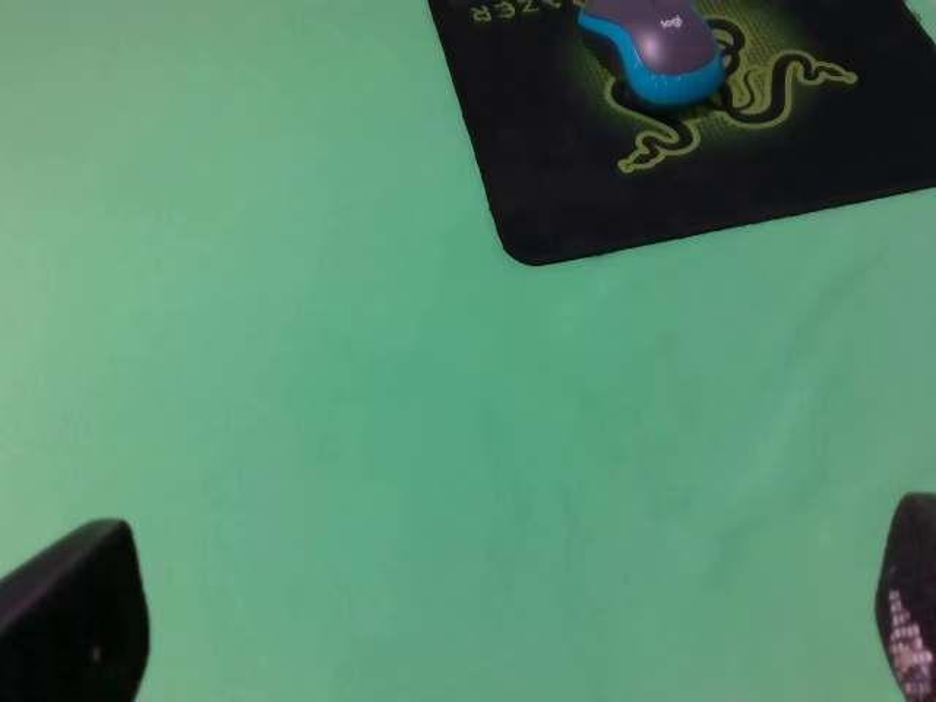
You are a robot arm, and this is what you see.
Which way is the mouse at (658,50) from the gripper, left or right?
right
In this camera frame, is the mouse at (658,50) above or below where the gripper is pointing, i.e. should it move up or down?
up
